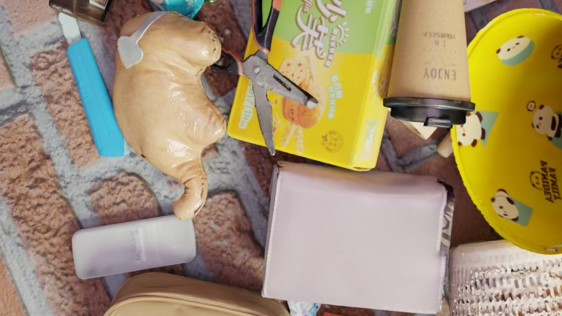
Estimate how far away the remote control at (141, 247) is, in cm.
76.1
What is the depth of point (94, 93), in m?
0.761
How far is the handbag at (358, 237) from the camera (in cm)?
73.8
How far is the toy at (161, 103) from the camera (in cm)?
73.5
